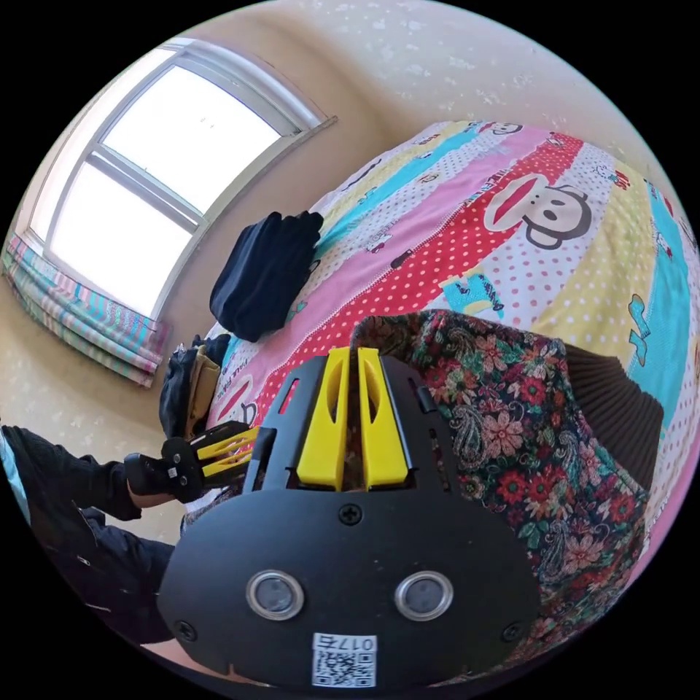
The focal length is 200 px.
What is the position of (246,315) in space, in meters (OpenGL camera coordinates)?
(-0.203, 0.079, -0.360)

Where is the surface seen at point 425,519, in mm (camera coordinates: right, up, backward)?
(20, -43, -41)

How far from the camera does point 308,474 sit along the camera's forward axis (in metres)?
0.059

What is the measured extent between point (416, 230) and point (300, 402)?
30.4 cm

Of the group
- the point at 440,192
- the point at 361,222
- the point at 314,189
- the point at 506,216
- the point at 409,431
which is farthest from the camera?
the point at 314,189

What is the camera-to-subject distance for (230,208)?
72.1 cm

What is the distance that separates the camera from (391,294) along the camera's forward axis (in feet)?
0.816

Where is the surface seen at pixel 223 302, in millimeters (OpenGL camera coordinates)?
(-263, 111, -365)

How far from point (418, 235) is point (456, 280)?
0.379ft

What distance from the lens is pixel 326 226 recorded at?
1.513 ft

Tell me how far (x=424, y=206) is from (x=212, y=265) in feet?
3.492

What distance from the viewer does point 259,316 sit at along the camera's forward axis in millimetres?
370

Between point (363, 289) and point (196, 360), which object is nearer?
point (363, 289)

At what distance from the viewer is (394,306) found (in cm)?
23.8

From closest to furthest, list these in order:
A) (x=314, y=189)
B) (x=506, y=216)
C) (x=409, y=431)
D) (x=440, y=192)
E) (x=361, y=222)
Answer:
1. (x=409, y=431)
2. (x=506, y=216)
3. (x=440, y=192)
4. (x=361, y=222)
5. (x=314, y=189)

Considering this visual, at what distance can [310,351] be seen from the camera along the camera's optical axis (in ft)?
0.970

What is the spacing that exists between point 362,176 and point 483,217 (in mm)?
483

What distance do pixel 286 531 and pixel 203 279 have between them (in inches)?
49.32

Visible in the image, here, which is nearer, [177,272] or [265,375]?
[265,375]

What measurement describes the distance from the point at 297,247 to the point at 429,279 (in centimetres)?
30.3

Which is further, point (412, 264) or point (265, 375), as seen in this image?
point (265, 375)

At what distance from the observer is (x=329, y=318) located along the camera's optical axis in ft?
0.993

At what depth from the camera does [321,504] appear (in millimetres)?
46
